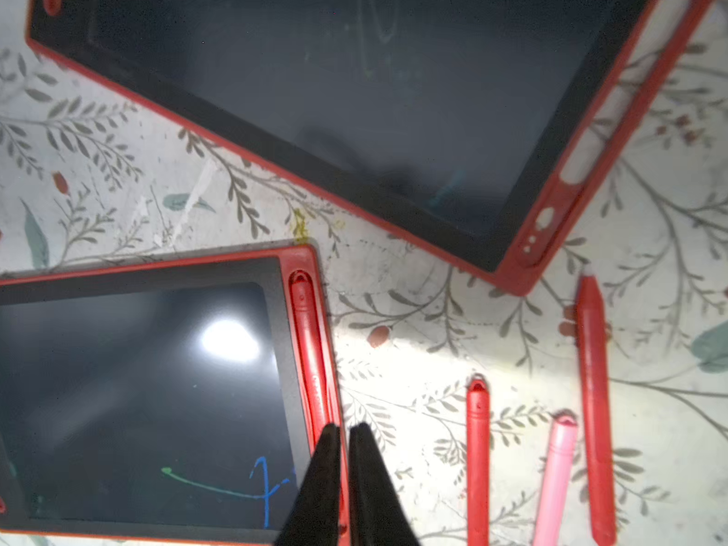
Tell me the along-axis distance from the gripper's tips to the stylus at (x=308, y=338).
Still 4.2 centimetres.
Is the gripper going to be short of the red tablet at (x=113, y=400) even after moving 8 centimetres in the direction it points?
nope
What would it take, sideways and vertically, for the arm to point at the stylus at (x=308, y=338)?
Move the gripper 1.9 centimetres to the left and 0.3 centimetres up.
In this picture, the red tablet at (x=113, y=400) is left of the gripper or right?
Should be left.
